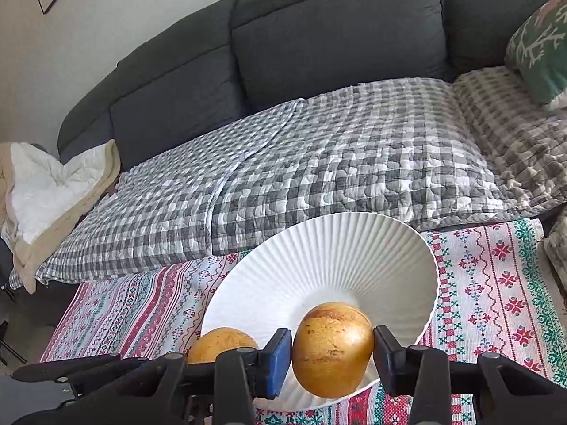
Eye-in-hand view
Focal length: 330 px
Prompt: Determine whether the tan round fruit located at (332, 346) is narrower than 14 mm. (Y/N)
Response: N.

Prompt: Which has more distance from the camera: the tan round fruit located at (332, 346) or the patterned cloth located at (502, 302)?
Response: I think the patterned cloth.

